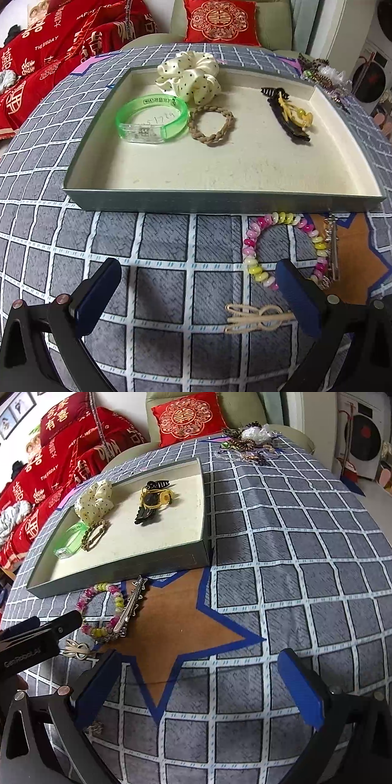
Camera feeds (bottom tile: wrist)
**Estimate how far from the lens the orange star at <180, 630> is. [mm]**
149 millimetres

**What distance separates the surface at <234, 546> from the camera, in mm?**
179 millimetres

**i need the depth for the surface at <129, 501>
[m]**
0.281 metres

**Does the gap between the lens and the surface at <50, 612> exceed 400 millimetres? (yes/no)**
No

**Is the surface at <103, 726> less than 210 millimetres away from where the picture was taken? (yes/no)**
Yes

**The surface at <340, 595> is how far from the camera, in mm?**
126 millimetres

